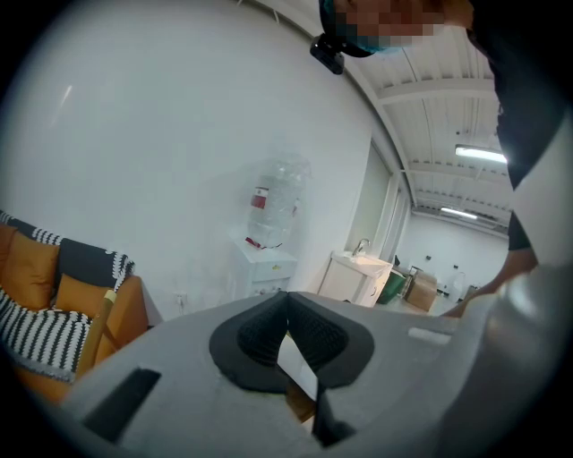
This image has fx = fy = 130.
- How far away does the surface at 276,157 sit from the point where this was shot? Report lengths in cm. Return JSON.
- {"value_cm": 82.1}
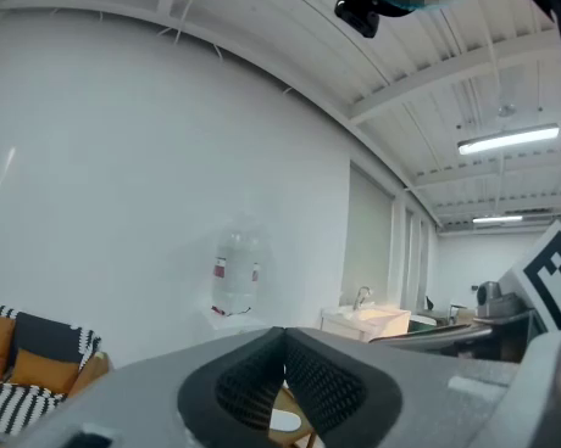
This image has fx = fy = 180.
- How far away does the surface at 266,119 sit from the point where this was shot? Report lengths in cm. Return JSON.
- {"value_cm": 143.5}
